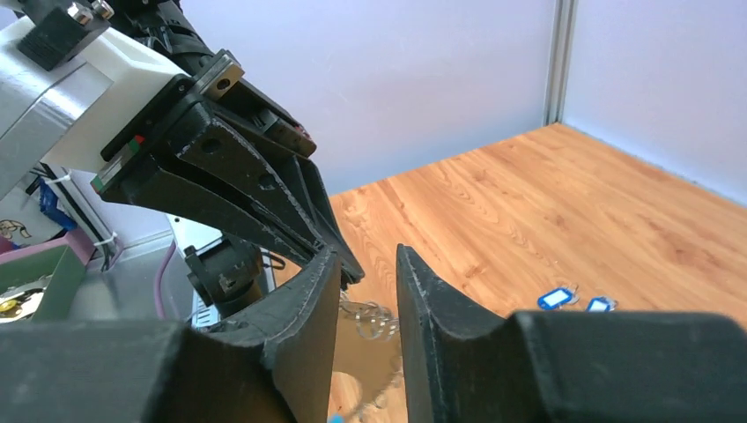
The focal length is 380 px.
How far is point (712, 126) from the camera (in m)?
0.60
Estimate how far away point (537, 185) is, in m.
0.70
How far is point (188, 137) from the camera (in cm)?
14.7
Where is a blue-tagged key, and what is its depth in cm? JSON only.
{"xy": [561, 297], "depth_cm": 48.9}
